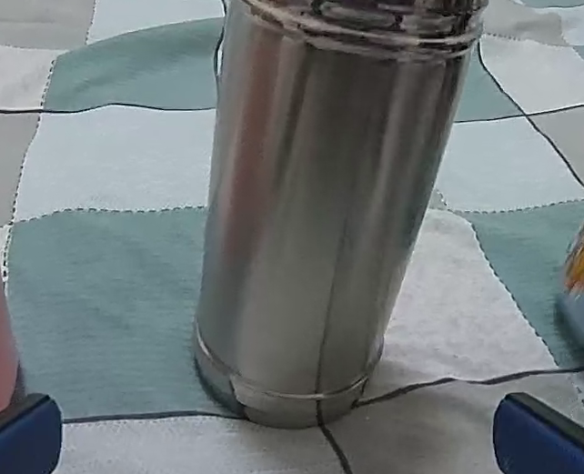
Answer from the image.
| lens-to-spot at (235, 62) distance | 16 centimeters |
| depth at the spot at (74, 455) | 19 centimeters |
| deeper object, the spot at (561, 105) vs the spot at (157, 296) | the spot at (561, 105) |
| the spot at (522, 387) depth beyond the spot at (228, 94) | 8 centimeters |
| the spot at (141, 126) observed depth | 35 centimeters |
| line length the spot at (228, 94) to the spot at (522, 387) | 16 centimeters |
